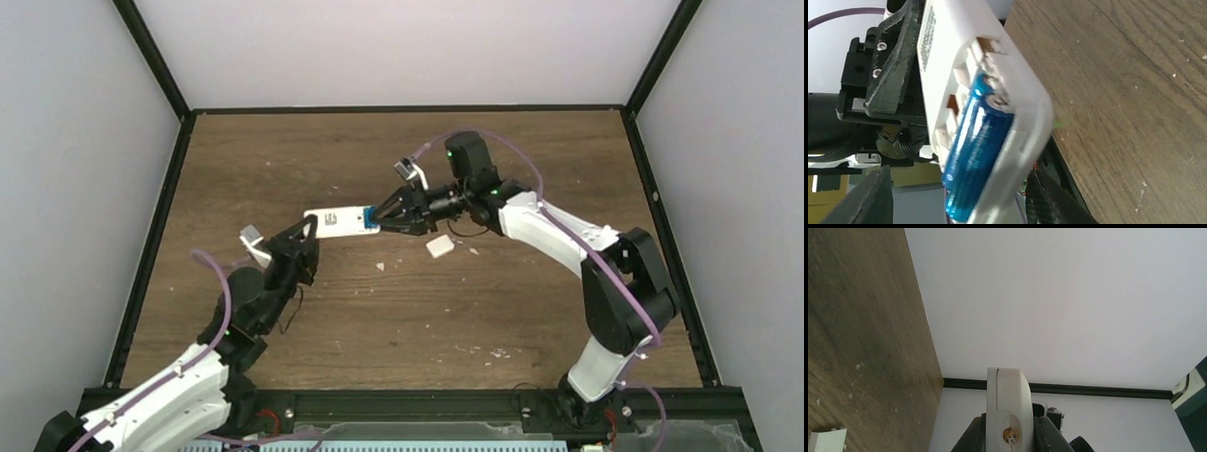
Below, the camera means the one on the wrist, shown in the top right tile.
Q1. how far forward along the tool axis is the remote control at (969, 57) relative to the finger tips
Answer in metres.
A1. Still 0.017 m.

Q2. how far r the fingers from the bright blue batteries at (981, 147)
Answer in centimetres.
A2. 2.4 cm, roughly.

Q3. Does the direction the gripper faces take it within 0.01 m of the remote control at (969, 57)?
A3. no

